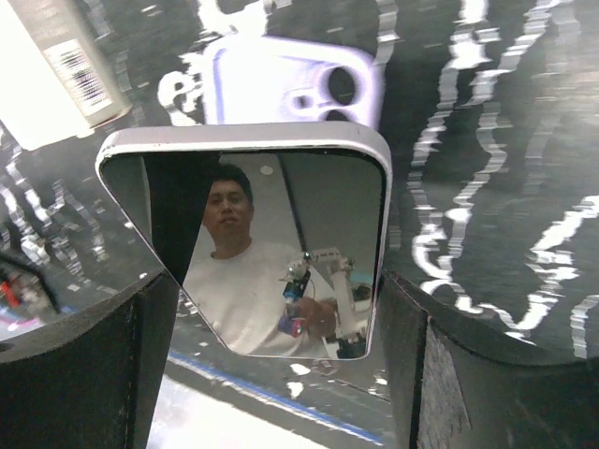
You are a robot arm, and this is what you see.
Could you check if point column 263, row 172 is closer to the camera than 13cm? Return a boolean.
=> true
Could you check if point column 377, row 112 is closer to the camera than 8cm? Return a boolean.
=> false
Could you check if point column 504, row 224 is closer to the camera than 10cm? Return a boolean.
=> false
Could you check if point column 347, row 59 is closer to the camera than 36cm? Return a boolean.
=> true
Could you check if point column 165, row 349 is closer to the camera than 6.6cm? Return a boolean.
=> false
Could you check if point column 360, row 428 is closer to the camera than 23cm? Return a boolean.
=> false
